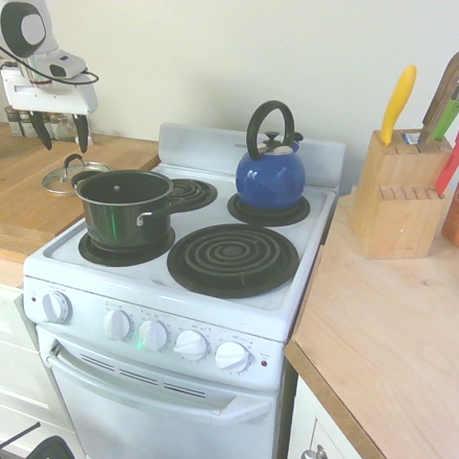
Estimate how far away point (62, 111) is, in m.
0.87
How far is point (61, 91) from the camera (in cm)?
84.4
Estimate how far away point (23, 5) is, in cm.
69.7
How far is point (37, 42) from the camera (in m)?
0.73
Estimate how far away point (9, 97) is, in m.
0.88
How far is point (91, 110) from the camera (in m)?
0.85
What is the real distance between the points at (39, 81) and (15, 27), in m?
0.15
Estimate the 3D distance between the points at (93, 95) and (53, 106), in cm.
9.2
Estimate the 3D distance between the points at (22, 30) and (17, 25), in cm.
1.1
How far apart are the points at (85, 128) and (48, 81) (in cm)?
11.8
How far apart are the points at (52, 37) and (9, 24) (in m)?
0.14
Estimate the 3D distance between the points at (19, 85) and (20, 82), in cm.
0.9
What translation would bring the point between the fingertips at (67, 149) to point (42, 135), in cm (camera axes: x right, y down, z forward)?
-4.8, -2.8, -2.1
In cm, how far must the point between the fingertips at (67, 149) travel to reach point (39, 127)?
7.3
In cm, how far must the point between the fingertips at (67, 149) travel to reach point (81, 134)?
7.3
